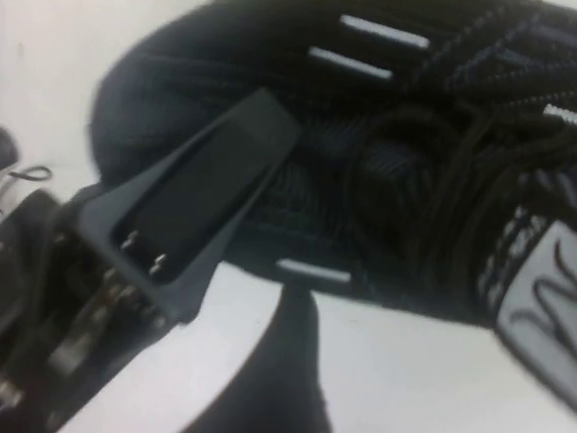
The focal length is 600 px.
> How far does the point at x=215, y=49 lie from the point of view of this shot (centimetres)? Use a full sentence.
In this image, the depth of the point at x=215, y=49 is roughly 19.2 centimetres.
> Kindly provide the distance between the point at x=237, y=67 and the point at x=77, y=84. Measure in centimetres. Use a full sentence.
As the crow flies, the point at x=237, y=67 to the point at x=77, y=84 is 49.4 centimetres.
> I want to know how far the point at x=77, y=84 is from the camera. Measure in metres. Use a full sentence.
The z-distance from the camera to the point at x=77, y=84 is 0.632 metres.
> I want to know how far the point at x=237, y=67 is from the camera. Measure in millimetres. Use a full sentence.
The point at x=237, y=67 appears at a camera distance of 192 millimetres.
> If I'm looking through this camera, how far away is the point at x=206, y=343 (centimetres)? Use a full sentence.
From the viewpoint of this photo, the point at x=206, y=343 is 56.5 centimetres away.
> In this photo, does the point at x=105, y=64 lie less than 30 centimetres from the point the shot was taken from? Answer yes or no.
no
